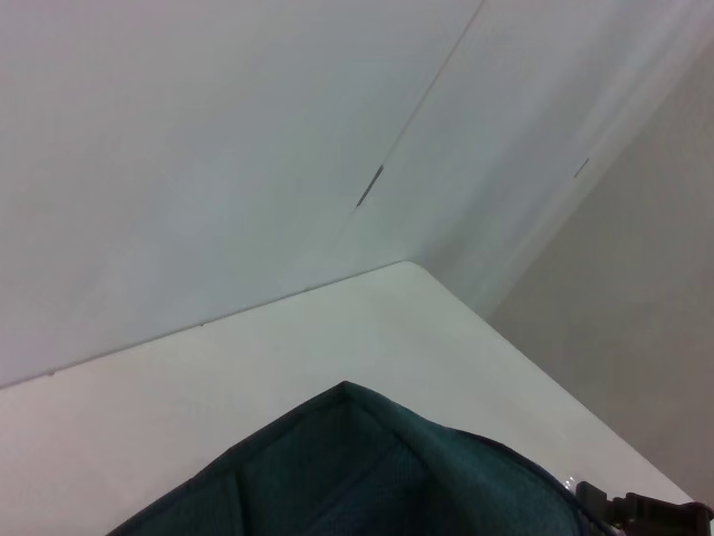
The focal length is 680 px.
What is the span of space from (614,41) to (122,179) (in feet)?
2.313

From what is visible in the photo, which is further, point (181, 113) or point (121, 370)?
point (121, 370)

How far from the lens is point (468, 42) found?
0.548m

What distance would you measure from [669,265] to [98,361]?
1.443 meters

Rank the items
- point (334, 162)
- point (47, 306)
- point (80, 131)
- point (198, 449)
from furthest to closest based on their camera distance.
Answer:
1. point (334, 162)
2. point (198, 449)
3. point (47, 306)
4. point (80, 131)

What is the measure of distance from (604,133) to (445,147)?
658 millimetres

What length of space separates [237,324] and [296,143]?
180 millimetres

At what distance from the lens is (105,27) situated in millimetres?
286

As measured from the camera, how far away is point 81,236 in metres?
0.364

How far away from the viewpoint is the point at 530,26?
61.8 cm

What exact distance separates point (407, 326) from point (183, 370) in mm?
289

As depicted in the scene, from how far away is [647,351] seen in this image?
5.413 feet

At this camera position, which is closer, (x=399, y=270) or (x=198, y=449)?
(x=198, y=449)

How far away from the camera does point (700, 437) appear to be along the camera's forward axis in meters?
1.633

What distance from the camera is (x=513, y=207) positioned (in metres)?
1.085

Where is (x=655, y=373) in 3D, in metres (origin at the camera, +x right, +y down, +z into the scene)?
(0.735, 0.245, 1.652)

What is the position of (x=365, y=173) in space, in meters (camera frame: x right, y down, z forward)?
(0.013, -0.083, 0.574)

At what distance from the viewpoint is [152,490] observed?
15.90 inches

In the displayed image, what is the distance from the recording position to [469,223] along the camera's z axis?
94.6 cm

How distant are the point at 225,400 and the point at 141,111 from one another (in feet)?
0.773

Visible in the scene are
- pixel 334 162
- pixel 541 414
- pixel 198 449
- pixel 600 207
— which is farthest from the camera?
pixel 600 207

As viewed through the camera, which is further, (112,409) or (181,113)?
(112,409)

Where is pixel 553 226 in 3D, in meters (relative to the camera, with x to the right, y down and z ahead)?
(0.462, -0.103, 1.548)
